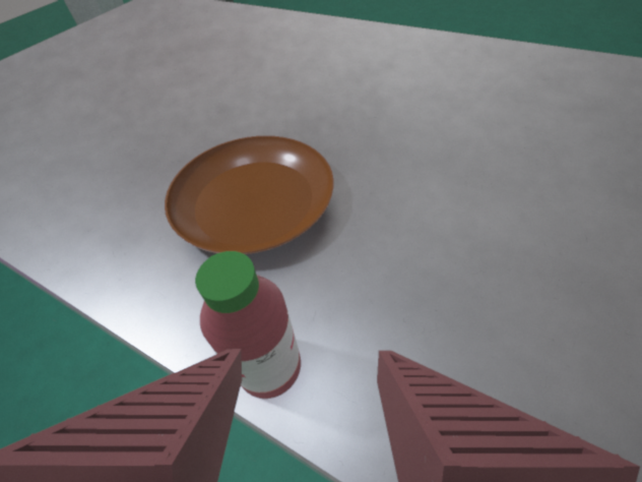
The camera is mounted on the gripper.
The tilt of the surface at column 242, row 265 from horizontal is 0°.
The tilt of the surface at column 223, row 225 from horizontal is 0°.
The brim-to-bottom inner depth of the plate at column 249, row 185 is 0.8 inches.
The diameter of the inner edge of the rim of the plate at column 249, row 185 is 6.9 inches.
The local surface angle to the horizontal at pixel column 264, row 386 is 90°.
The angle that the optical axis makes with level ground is 51°.
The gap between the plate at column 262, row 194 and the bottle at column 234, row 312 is 2.8 inches.
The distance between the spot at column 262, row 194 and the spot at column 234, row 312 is 9.1 inches.
